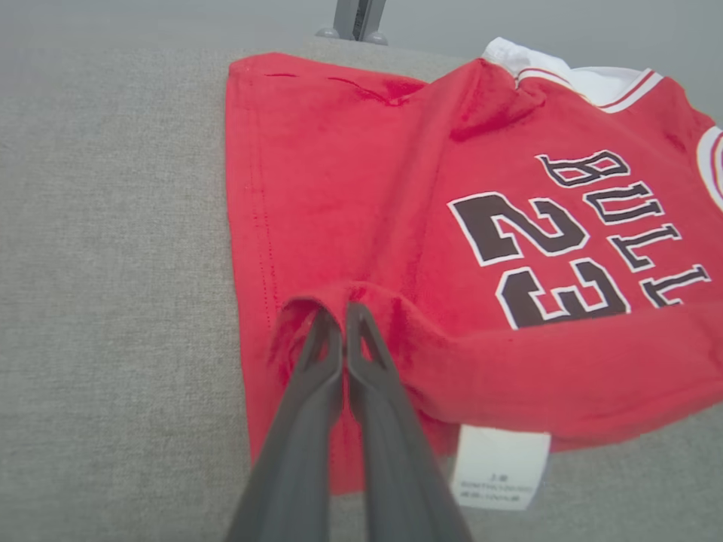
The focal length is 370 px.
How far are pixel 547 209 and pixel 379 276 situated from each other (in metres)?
0.12

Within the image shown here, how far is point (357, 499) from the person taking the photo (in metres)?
0.13

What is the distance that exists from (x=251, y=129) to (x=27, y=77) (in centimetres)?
13.9

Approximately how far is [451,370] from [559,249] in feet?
0.45

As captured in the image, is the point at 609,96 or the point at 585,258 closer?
the point at 585,258

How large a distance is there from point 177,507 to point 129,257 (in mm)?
101

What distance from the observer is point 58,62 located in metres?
0.22

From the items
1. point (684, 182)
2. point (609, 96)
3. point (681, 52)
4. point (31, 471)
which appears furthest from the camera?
point (681, 52)

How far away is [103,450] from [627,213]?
303 mm

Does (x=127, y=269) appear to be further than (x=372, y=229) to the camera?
No

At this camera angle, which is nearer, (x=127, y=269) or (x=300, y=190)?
(x=127, y=269)

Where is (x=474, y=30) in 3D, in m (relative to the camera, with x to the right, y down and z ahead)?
(0.178, -0.382, 0.594)

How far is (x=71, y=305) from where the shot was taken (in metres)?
0.14

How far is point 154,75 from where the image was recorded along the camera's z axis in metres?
0.23

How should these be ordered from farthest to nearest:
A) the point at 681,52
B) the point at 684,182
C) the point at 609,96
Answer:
the point at 681,52 → the point at 609,96 → the point at 684,182

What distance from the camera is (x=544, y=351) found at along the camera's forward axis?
11.7 cm

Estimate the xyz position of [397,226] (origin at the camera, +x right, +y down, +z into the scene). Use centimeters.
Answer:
(1.8, -2.2, 18.4)

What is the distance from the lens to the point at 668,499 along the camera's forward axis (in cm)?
15.9

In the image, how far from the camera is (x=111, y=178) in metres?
0.17

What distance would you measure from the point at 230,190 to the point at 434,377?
0.13m

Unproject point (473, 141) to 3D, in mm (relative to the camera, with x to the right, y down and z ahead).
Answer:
(73, -85, 246)

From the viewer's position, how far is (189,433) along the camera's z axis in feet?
0.42

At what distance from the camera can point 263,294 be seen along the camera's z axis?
0.515 ft
